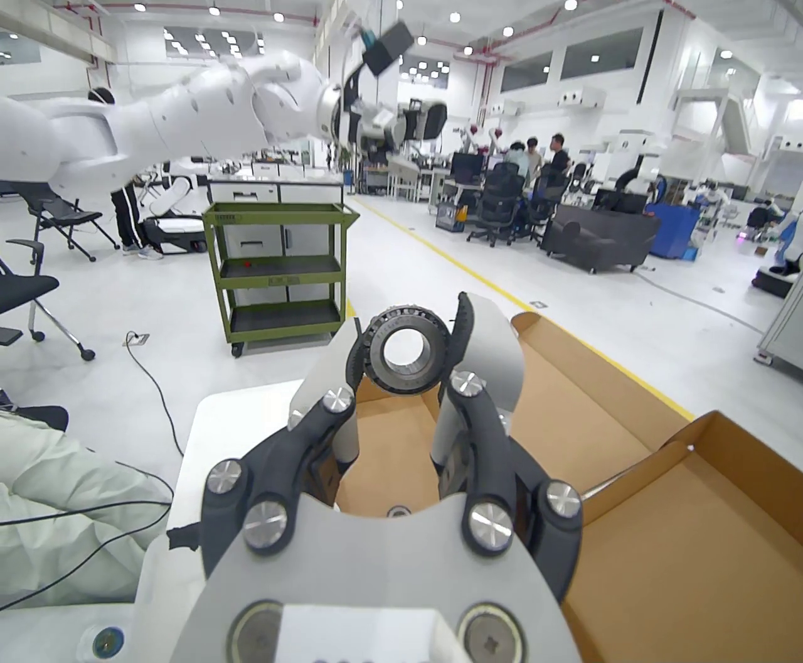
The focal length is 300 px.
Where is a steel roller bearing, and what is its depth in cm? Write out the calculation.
Pixel: (419, 376)
Endpoints: (398, 394), (411, 306)
Apparent size = √((411 - 398)² + (394 - 306)²) = 89 px
Real size ≈ 3.5 cm
Depth = focal length × real size / apparent size = 300 × 3.5 / 89 = 11.8 cm
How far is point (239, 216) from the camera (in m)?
1.341
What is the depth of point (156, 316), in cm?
193.0
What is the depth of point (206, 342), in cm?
172.9
